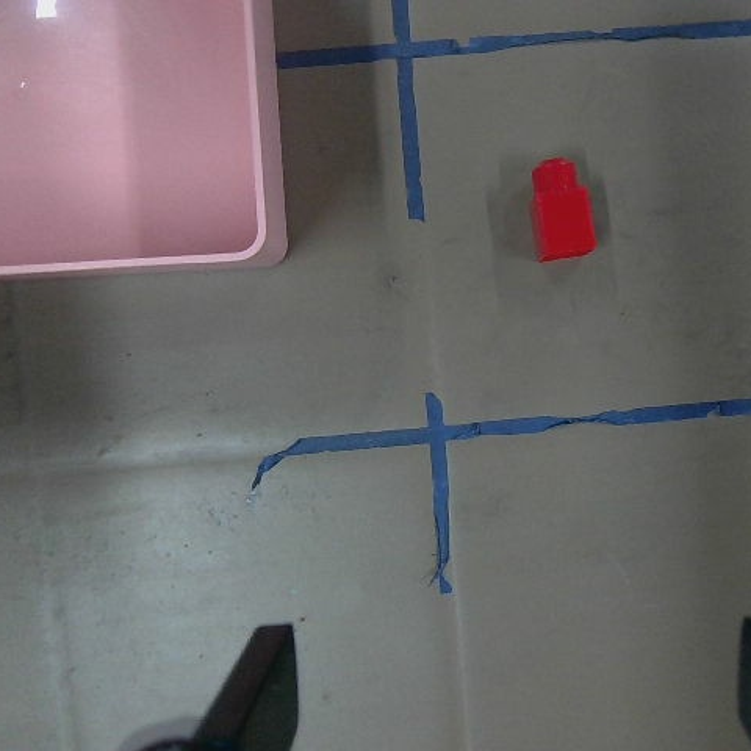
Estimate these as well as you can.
Prompt: distance from fingertips to the red block seen at (560, 213)?
Response: approx 310mm

